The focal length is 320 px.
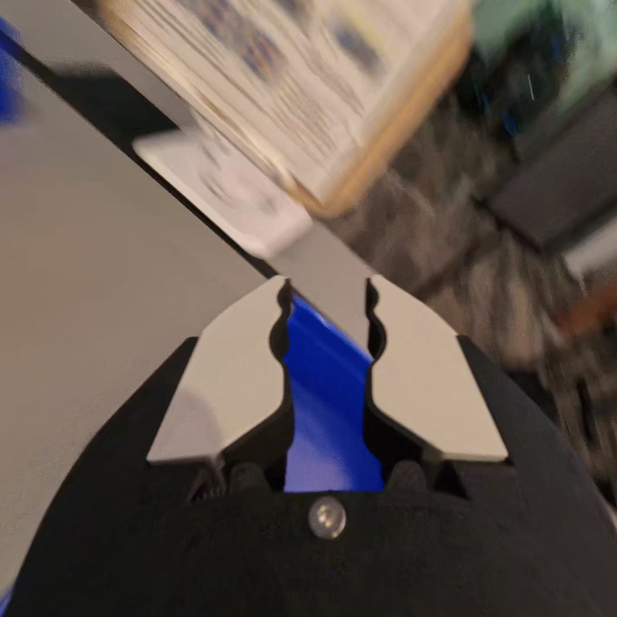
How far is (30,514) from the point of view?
0.24 meters

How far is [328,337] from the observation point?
0.31 m

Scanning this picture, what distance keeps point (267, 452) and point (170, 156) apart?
1.666ft

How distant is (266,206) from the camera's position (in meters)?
0.51

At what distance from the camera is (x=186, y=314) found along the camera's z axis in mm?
363

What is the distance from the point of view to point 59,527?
0.188 feet

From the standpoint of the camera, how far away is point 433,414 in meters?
0.07

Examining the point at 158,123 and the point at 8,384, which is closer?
the point at 8,384

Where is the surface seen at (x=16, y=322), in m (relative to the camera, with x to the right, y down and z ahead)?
(-0.248, 0.011, 0.292)

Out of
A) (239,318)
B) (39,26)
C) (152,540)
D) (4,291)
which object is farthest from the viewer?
(39,26)

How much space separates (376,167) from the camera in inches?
12.41

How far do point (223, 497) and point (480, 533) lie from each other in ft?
0.14

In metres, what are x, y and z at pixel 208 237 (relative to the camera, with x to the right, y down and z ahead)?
(-0.130, -0.097, 0.431)

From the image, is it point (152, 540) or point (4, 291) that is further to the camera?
point (4, 291)

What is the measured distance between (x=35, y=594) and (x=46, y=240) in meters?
0.38

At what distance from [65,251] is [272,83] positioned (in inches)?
10.68

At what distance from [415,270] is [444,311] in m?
0.32

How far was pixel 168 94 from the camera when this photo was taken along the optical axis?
1.803 feet

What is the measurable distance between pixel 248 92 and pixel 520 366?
7.007ft

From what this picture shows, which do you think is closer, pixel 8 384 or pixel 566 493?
pixel 566 493

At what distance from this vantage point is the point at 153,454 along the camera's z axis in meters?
0.07

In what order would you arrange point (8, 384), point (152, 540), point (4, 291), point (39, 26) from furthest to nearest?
point (39, 26) > point (4, 291) > point (8, 384) > point (152, 540)

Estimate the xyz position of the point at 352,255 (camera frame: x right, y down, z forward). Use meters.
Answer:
(0.083, -0.095, 0.552)
